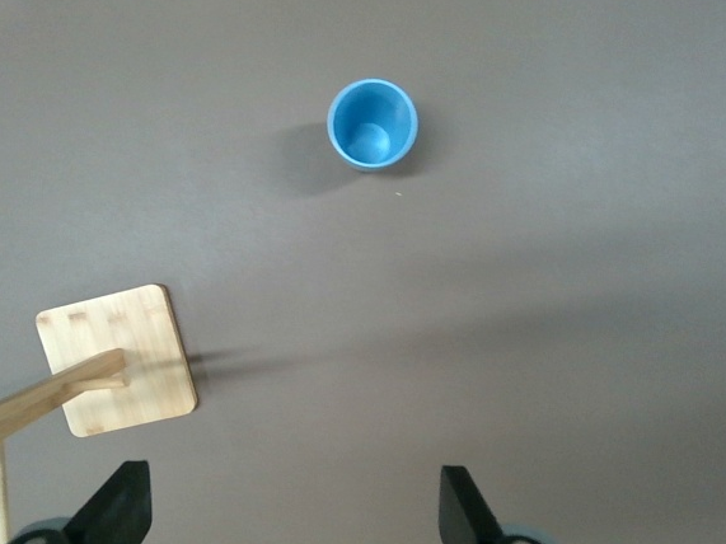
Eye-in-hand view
Q1. how much do we shift the wrist sideways to center the fingers on the cup seen at (371, 116)
A1. 5.7 cm to the right.

Q2. Where is the cup seen at (371, 116) vertically relative to where my hand is pointing, in the wrist camera image?
A2. Go 23.1 cm up.

Q3. What's the z-distance of the cup seen at (371, 116) from the camera?
A3. About 51.9 cm from the camera.

